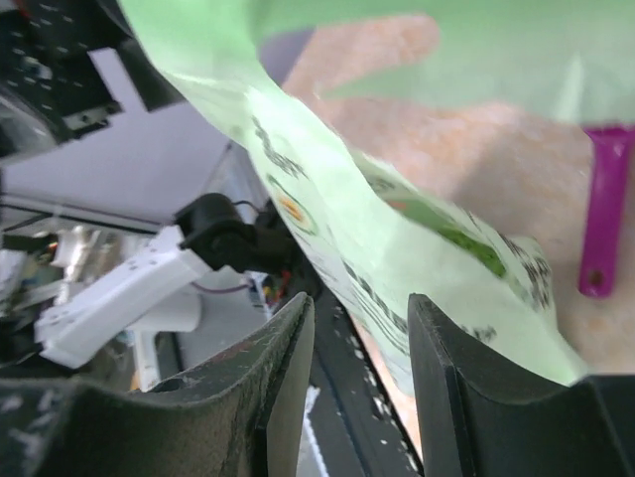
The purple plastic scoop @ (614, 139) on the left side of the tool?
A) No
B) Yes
A) No
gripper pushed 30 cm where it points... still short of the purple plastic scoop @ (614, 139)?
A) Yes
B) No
B) No
